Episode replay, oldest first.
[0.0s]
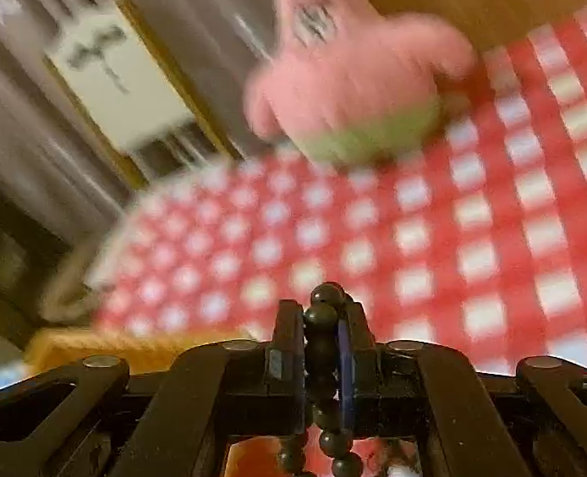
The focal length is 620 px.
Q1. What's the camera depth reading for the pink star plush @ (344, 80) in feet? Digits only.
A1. 2

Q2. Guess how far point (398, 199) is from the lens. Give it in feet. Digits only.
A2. 2

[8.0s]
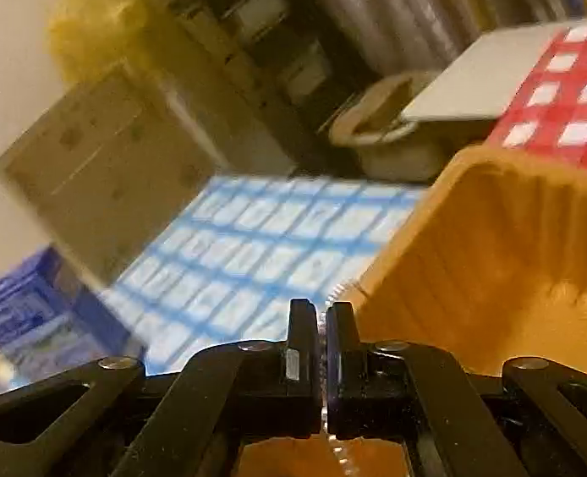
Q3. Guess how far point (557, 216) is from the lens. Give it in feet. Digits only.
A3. 1

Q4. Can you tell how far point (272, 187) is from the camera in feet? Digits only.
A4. 5

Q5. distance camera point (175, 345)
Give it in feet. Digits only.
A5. 4

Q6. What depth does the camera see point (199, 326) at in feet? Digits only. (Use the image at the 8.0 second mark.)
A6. 4

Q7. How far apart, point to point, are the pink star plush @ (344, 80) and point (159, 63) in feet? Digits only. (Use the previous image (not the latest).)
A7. 4

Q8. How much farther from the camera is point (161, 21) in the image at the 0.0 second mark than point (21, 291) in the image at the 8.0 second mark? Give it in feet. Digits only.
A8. 2

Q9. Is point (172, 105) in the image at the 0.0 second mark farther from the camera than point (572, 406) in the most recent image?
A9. Yes.

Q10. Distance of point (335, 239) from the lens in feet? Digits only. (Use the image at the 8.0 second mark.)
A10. 4

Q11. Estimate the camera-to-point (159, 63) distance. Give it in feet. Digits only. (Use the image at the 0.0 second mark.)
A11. 5

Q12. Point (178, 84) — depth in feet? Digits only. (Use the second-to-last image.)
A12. 5

